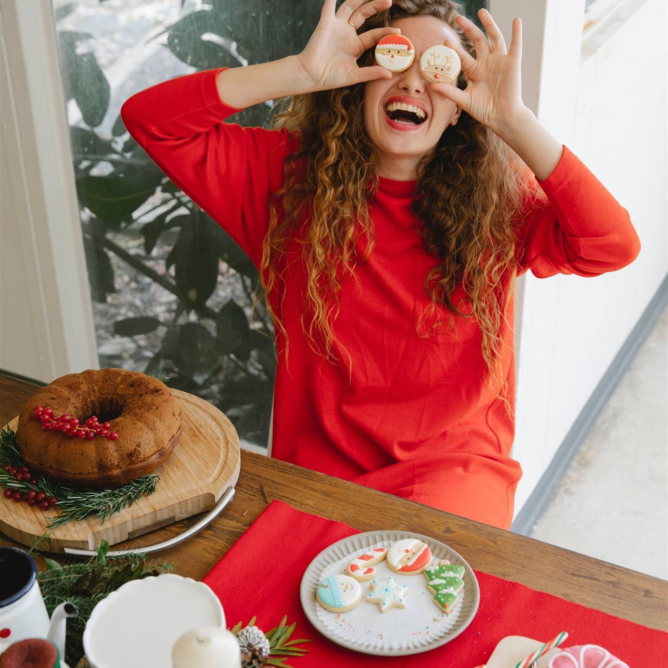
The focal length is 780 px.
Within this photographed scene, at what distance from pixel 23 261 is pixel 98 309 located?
0.90 ft

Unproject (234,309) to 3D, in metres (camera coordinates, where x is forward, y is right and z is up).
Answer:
(2.50, -0.32, 0.08)

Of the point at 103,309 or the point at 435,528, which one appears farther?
the point at 103,309

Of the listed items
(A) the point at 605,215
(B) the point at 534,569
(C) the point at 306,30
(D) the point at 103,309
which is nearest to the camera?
(B) the point at 534,569

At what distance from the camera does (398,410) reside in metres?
1.57

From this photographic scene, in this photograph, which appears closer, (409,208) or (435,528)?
(435,528)

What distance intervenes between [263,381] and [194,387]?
0.26m

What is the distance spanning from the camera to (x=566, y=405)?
8.24 ft

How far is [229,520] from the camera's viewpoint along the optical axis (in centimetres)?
113

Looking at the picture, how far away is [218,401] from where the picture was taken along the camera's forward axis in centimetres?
267

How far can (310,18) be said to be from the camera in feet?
6.93

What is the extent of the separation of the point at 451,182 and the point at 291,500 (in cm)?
69

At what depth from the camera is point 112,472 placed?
109 cm

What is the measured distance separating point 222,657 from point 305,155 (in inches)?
44.5

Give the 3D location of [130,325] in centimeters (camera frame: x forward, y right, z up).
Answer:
(261, -68, 3)

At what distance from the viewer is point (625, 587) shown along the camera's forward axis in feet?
3.29

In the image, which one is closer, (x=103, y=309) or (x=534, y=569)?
(x=534, y=569)

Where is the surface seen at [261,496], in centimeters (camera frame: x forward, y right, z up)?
(118, -11, -24)

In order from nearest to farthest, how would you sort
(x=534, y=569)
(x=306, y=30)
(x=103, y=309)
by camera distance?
(x=534, y=569) → (x=306, y=30) → (x=103, y=309)

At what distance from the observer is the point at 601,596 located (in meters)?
0.99

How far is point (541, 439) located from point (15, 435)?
5.21ft

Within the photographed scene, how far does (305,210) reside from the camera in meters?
1.55

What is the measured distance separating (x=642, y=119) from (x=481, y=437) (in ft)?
4.69
